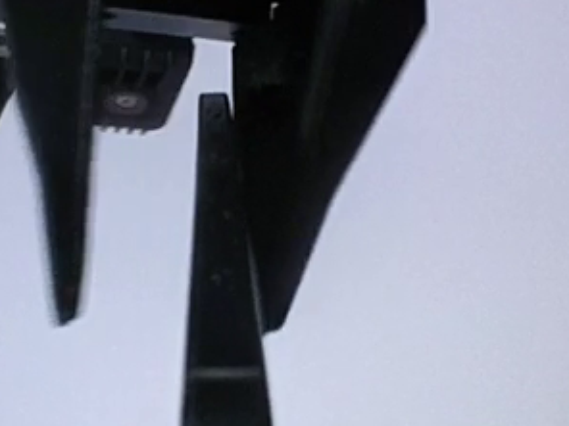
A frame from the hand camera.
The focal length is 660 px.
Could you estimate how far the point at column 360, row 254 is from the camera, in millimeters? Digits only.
708
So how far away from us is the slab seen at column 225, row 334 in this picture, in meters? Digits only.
0.086
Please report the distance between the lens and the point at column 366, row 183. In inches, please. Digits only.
28.7
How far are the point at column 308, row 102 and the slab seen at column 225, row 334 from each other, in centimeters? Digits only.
6.4
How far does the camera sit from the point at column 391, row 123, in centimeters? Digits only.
74.4
